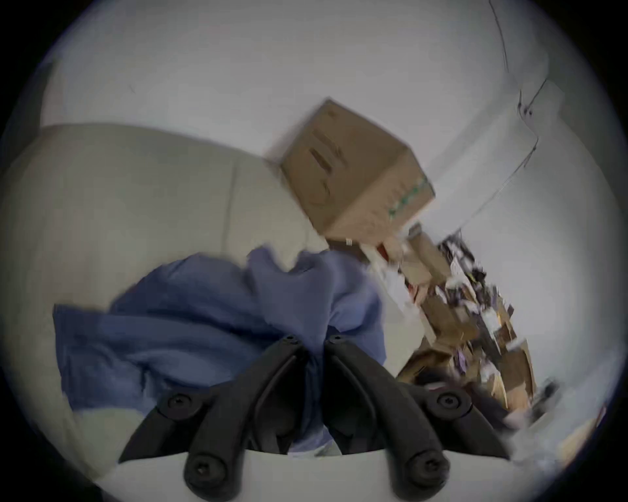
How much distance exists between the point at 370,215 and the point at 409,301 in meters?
0.416

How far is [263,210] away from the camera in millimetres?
615

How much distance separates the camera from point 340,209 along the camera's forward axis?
67.1 centimetres

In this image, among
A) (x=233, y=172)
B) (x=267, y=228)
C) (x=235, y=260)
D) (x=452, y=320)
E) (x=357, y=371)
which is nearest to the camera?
(x=357, y=371)

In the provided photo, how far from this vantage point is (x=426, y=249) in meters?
1.359

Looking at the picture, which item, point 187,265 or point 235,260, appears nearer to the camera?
point 187,265

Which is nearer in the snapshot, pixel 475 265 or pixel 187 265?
pixel 187 265

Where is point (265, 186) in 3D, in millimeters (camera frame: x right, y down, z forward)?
(-207, -279, 740)

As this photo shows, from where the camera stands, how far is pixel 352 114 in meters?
0.639

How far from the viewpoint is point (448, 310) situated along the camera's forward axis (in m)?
1.052

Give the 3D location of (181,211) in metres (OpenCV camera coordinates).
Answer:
(-0.334, -0.101, 0.386)

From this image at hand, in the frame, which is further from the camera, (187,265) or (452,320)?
(452,320)

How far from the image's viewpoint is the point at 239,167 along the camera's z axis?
0.707 metres

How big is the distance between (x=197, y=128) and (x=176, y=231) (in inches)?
25.54

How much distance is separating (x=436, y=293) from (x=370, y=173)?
1.069m

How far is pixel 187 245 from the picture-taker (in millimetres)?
347

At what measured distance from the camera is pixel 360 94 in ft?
2.658

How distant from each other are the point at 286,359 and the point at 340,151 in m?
0.760

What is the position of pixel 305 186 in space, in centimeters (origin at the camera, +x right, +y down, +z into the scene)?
(-3.7, -29.2, 79.3)

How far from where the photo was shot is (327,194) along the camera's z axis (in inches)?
27.98

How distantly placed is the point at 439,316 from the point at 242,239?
52.42 inches

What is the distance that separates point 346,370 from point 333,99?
115.6 cm

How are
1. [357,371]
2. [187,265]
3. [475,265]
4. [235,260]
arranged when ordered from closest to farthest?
[357,371], [187,265], [235,260], [475,265]
